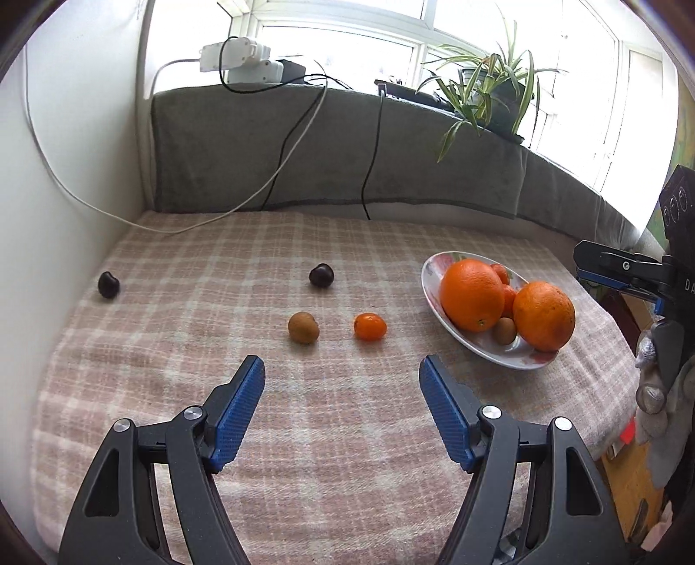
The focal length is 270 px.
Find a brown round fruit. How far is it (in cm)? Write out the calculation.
Position in the image: (302, 326)
Endpoints: (299, 312), (307, 344)
Size in pixels = √((307 − 299)² + (344 − 312)²) = 33 px
Real size ≈ 2.7 cm
Distance = focal length × real size / size in pixels = 270 × 2.7 / 33 = 22.1 cm
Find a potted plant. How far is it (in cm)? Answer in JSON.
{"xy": [486, 83], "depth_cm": 23.0}
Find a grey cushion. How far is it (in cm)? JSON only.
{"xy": [218, 142], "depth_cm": 31.2}
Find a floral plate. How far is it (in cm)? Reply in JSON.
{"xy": [520, 356], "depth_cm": 21.3}
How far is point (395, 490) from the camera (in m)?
0.132
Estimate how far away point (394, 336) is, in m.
0.239
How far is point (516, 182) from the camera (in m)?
0.388
